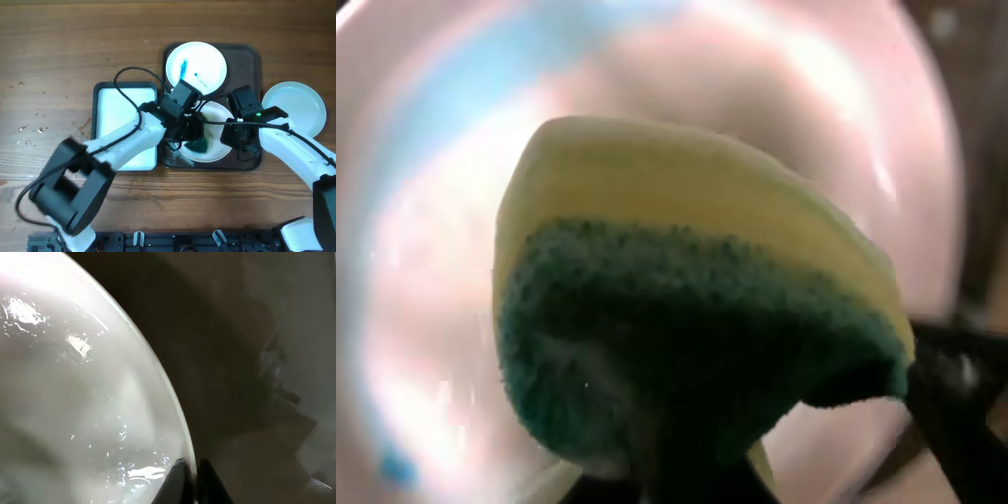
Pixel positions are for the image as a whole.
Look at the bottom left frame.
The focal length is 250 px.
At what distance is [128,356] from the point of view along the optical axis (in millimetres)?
98

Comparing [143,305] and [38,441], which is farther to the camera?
[38,441]

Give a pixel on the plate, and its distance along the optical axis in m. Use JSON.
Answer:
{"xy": [47, 394], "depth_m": 0.114}

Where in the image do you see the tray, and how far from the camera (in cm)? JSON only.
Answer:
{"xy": [257, 355], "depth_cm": 9.7}

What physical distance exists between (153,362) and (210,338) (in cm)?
2.4

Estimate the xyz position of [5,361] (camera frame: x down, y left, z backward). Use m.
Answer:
(-0.007, 0.068, -0.113)

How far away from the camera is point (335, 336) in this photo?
0.09 meters

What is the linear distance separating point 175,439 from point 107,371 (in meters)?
0.04

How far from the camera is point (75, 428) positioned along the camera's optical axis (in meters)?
0.11

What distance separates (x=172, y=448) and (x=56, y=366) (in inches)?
2.29

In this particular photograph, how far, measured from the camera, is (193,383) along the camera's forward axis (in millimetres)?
105

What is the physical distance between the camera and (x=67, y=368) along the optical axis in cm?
10.7

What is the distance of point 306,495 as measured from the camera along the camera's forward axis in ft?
0.36

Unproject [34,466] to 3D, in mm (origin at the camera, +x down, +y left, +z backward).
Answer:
(41, 62, -123)

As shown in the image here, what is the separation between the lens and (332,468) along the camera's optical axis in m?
0.10

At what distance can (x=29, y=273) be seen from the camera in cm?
9.7
